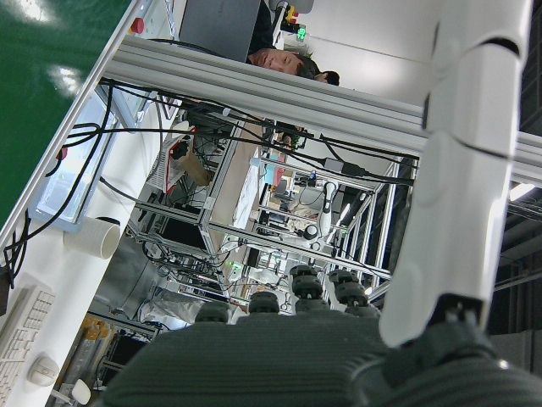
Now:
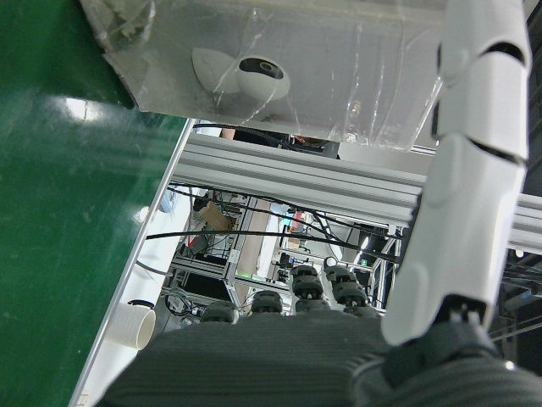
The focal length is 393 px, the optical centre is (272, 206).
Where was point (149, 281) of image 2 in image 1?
[118, 206]
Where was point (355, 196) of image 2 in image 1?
[286, 102]
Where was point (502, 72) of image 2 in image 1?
moved
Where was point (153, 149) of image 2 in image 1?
[90, 18]
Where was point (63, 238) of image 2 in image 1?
[4, 55]
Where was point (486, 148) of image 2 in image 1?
moved
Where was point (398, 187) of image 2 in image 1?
[324, 97]
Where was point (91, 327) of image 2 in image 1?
[33, 151]
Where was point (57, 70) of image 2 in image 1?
out of view
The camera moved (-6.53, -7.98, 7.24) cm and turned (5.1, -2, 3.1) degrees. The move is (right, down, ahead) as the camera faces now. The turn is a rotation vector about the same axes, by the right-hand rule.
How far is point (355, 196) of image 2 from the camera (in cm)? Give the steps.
Same point in image 1: (286, 102)
Lens distortion: small
With the camera's turn undone = (286, 102) rotated by (-5.1, 2, -3.1) degrees = (295, 138)
Disparity in x = 295 - 355 = -60 px
Pixels from centre = 295 - 272 = 23 px
Depth = (focal length × move right - pixels from centre × move ahead) / disparity = (393 × (-6.53) - 23 × 7.24) / (-60) = (-2566.29 - 166.52) / (-60) = -2732.81 / (-60) = 45.5 cm
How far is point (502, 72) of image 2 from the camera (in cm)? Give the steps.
Same point in image 1: it moved, so can't triangulate
Estimated depth ≈ 7.9 cm
